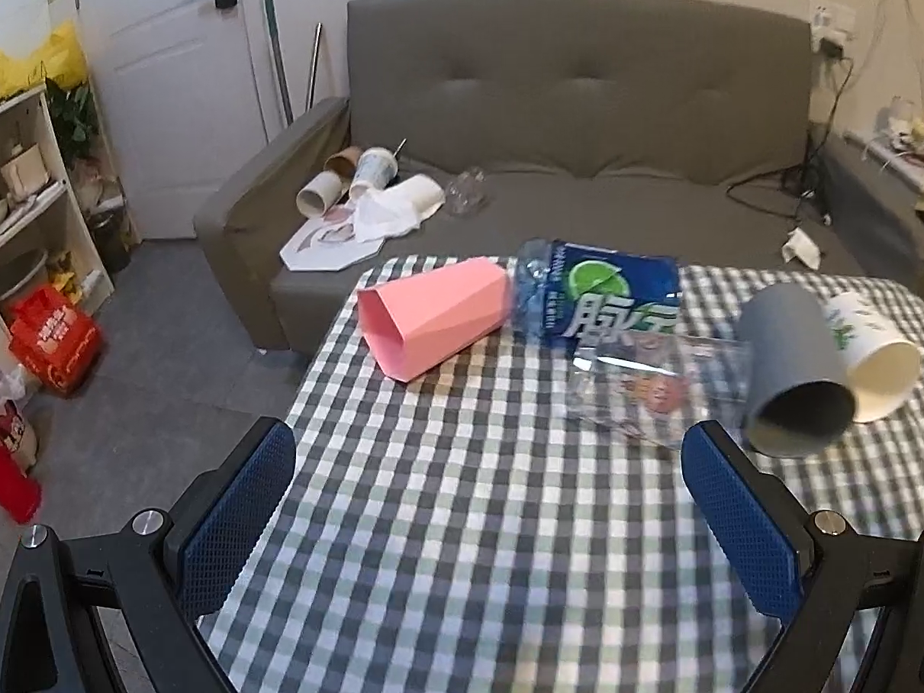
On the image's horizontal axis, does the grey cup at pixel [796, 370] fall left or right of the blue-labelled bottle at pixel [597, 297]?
Right.
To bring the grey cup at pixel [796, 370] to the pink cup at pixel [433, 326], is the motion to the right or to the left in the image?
Left.
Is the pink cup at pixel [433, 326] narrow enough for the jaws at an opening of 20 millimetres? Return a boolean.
False
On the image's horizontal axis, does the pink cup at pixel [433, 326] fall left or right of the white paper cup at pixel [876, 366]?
Left.
